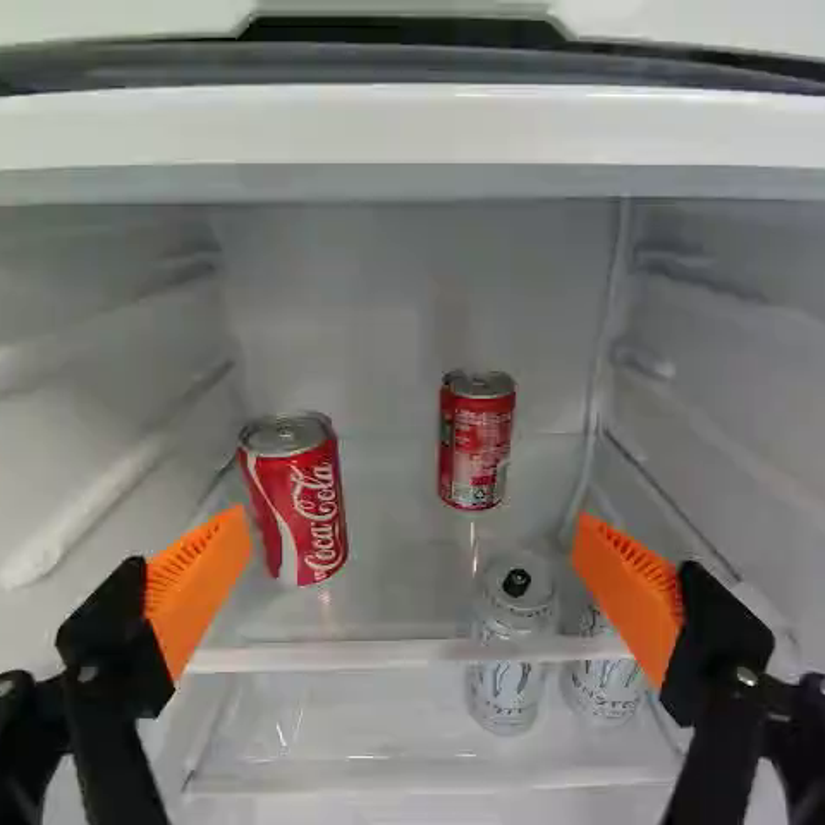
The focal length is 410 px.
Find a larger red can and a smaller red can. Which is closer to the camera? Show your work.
Larger red can: at (294, 502), depth ≈ 23.9 cm
Smaller red can: at (478, 440), depth ≈ 30.1 cm
Compare the depths: 23.9 < 30.1
Closer: larger red can
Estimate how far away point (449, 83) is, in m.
0.106
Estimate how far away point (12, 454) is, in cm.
17.7
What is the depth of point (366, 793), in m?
0.311
